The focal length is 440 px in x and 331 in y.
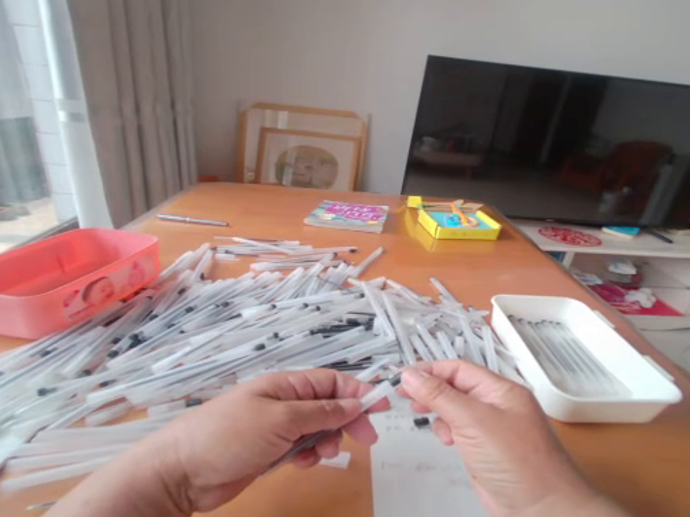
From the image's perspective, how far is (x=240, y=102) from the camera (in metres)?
1.70

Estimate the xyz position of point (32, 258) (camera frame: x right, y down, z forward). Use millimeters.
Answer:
(-402, -4, 607)

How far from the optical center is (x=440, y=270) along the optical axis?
2.440ft

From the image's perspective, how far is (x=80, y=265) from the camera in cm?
65.5

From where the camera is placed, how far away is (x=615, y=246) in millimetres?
1771

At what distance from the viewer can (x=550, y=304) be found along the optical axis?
0.56 metres

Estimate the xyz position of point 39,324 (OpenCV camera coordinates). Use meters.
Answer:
(-0.314, 0.088, 0.493)

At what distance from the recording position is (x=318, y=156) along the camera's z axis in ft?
5.85

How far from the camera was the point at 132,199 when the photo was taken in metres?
1.24

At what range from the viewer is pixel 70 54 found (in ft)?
3.12

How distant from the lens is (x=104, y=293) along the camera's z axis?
54.9 cm
